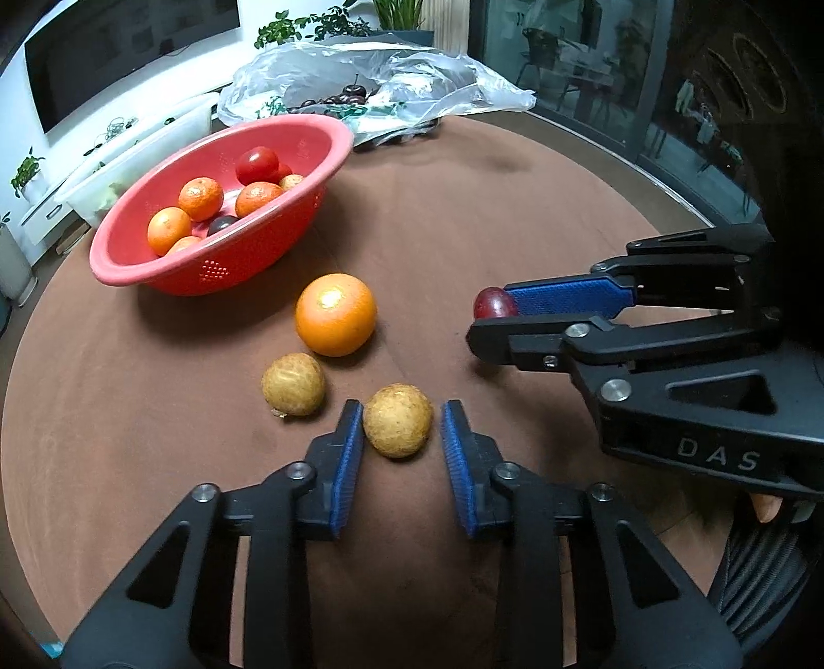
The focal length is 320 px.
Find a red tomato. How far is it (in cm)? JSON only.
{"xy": [258, 163], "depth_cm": 17.7}
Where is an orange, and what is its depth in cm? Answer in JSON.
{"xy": [336, 312], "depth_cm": 12.4}
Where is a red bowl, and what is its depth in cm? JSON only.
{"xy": [310, 142], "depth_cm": 20.4}
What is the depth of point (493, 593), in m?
0.086
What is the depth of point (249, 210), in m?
0.174
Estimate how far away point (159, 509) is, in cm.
9.9
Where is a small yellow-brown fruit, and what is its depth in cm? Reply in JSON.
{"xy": [399, 412], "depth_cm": 10.9}
